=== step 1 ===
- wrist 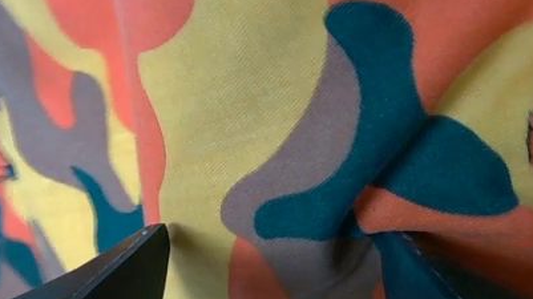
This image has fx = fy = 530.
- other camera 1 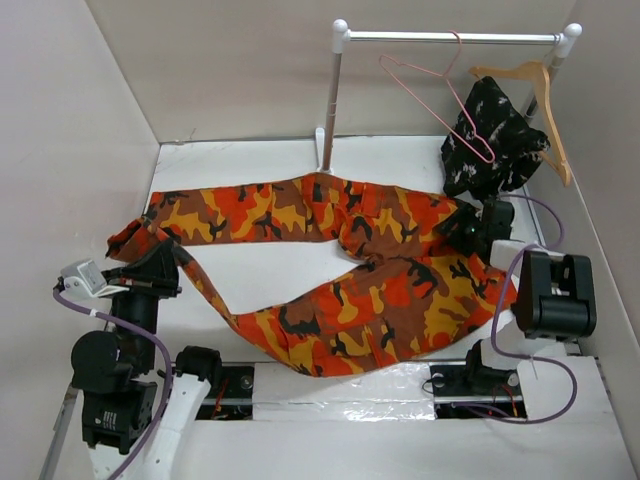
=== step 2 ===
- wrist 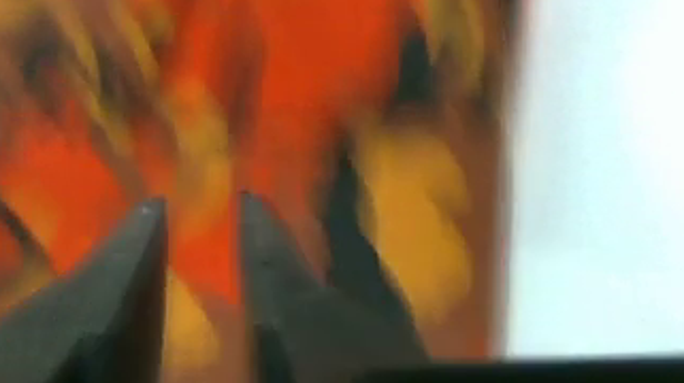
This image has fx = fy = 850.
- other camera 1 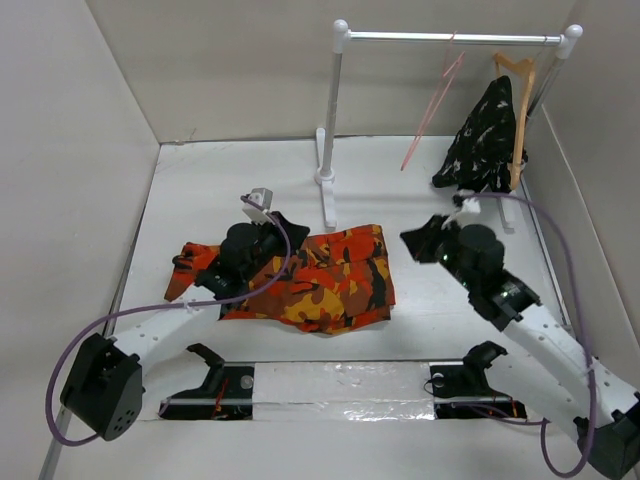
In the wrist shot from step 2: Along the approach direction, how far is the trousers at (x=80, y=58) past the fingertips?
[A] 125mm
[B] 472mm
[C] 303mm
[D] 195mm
[D]
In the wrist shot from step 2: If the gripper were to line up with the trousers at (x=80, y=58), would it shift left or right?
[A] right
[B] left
[B]
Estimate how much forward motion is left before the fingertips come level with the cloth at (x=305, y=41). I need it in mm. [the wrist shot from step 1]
12mm
